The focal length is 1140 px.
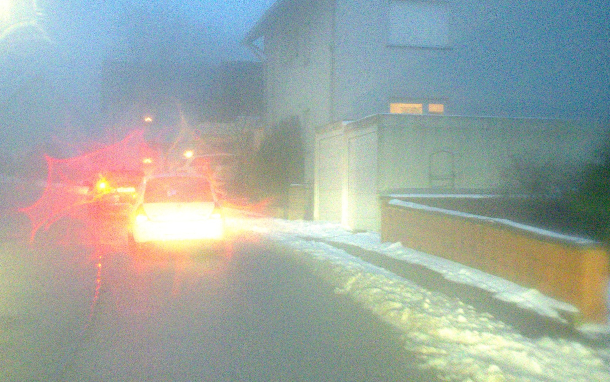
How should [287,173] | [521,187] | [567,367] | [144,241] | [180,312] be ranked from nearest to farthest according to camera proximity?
[567,367] < [180,312] < [144,241] < [521,187] < [287,173]

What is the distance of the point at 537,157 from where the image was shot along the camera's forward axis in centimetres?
2386

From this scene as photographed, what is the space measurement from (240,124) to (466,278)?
34764 mm

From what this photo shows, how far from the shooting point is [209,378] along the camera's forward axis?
820 cm

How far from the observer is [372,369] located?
8.73 metres

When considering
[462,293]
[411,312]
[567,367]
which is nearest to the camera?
[567,367]

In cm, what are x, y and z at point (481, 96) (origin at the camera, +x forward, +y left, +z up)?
(3213, -497, 265)

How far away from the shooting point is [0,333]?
10.5 metres

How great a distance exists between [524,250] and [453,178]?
10374 mm

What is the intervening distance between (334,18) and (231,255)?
15.6m

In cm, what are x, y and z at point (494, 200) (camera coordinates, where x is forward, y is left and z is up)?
(2040, -339, -18)

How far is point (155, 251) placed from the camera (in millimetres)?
18715

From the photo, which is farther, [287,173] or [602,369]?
[287,173]

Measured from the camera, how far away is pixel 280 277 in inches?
600

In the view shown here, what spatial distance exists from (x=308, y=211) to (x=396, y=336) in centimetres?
1860

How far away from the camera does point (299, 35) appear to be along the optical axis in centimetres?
3814

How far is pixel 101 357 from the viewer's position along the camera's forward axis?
932 centimetres

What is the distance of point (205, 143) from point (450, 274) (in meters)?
26.9

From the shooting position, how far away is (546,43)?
32436 millimetres

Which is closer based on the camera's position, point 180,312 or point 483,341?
point 483,341

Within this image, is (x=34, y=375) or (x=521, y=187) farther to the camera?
(x=521, y=187)

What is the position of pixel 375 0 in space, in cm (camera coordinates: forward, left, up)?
(3163, -196, 523)

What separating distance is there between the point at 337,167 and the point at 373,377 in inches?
762
